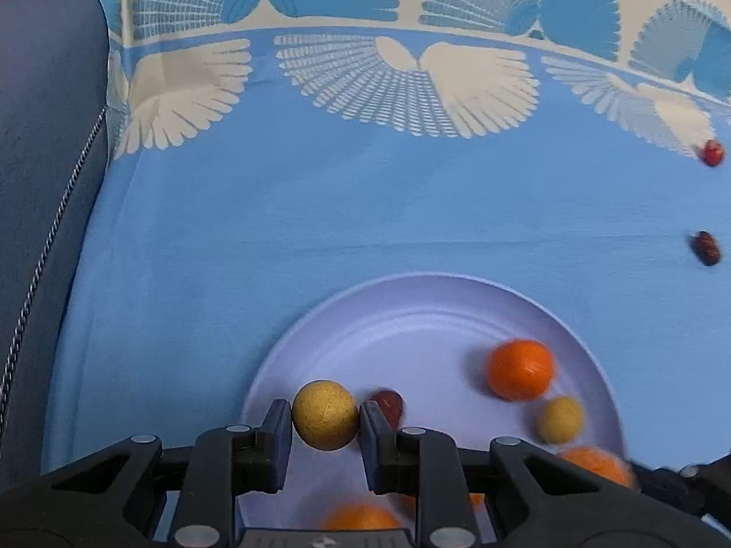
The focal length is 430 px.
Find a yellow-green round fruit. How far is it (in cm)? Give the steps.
Pixel: (326, 416)
Edges: (325, 380), (325, 450)
Span in the image = 450 - 380 = 70 px
Physical span ≈ 2.3 cm
Depth = focal length · physical span / span in the image = 430 · 2.3 / 70 = 14.1 cm
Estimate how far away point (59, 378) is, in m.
0.214
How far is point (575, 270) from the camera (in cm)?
26.8
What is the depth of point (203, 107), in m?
0.362
